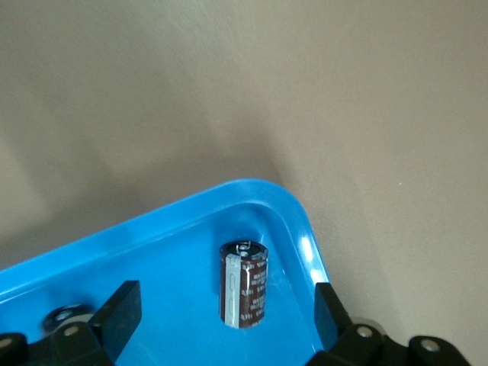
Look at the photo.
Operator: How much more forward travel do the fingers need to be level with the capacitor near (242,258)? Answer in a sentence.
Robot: In the pointing direction, the distance still to close between the jaws and the capacitor near (242,258) is 1.3 cm.
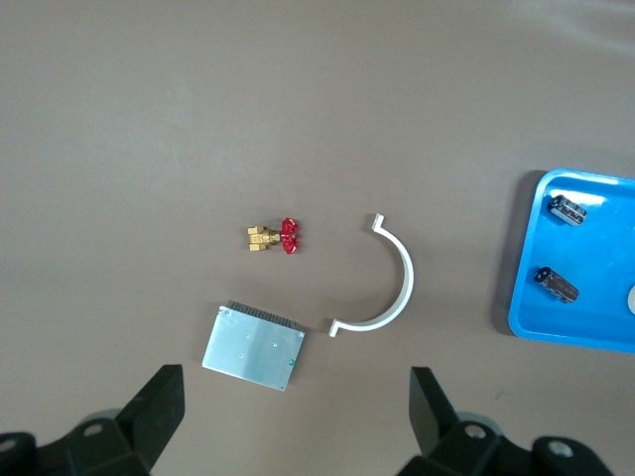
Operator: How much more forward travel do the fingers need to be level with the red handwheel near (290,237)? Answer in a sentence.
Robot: In the pointing direction, the distance still to close between the jaws and the red handwheel near (290,237) is 38.0 cm.
